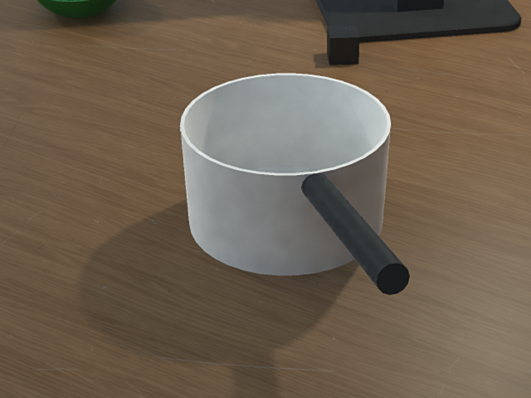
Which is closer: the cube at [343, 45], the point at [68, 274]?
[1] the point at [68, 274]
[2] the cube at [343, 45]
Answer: [1]
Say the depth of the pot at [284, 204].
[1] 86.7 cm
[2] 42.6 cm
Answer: [1]
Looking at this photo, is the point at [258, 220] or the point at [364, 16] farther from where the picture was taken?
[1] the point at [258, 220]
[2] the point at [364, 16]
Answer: [2]
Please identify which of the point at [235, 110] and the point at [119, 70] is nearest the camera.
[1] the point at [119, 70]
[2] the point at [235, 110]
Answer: [2]
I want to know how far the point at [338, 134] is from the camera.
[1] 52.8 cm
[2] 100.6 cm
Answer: [2]
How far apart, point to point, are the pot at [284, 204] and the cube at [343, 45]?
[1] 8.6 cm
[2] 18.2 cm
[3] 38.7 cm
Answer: [3]
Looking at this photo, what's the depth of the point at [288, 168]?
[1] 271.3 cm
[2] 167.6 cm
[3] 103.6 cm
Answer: [3]
